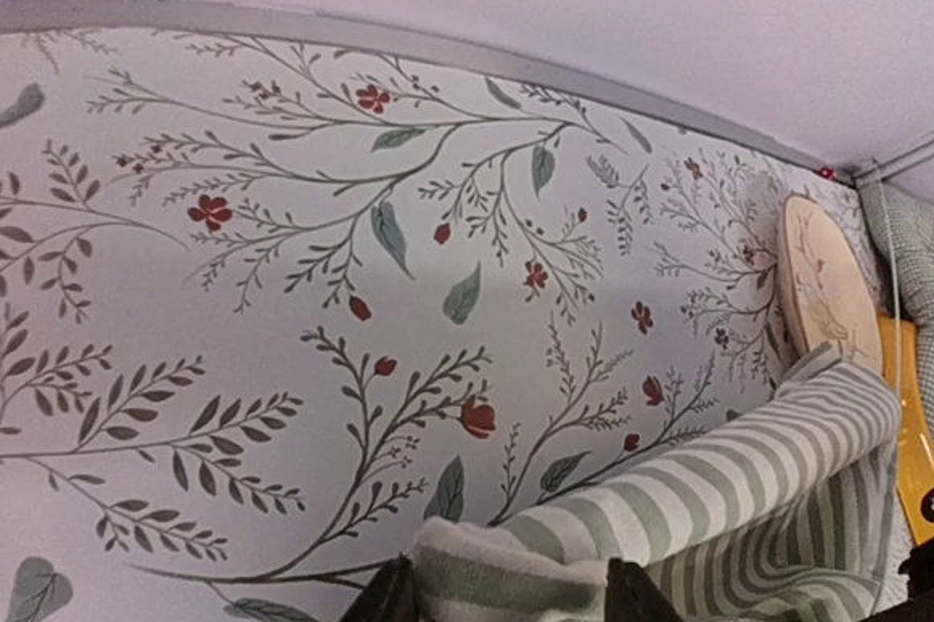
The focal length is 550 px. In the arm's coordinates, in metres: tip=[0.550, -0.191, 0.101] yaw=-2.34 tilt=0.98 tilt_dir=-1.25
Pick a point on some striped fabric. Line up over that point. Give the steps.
Striped fabric: pixel (806, 473)
Going straight down, the gripper lands at: (491, 583)
Gap right in the picture ≈ 0.150 m
Gap up in the picture ≈ 0.023 m
Picture right, in the arm's axes = (cos(yaw), sin(yaw)) = (cos(-2.34), sin(-2.34)) = (-0.696, -0.718)
Picture up, in the arm's axes = (-sin(yaw), cos(yaw)) = (0.718, -0.696)
Move = gap right × picture right + gap up × picture up = 0.150 × (-0.696, -0.718) + 0.023 × (0.718, -0.696) = (-0.088, -0.124) m
New position = tip + move = (0.550, -0.191) + (-0.088, -0.124) = (0.462, -0.315) m
Distance to move = √((-0.088)² + (-0.124)²) = 0.152 m
Lined up already (within 0.02 m)? 0.152 ≥ 0.02, so no
